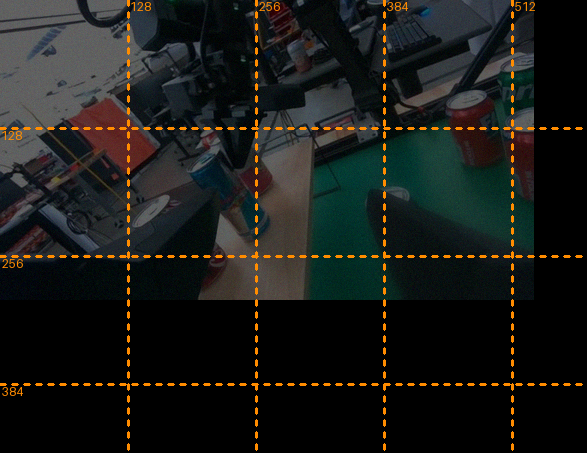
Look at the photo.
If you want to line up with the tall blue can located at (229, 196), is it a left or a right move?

Left.

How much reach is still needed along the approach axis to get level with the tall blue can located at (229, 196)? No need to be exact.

21 cm.

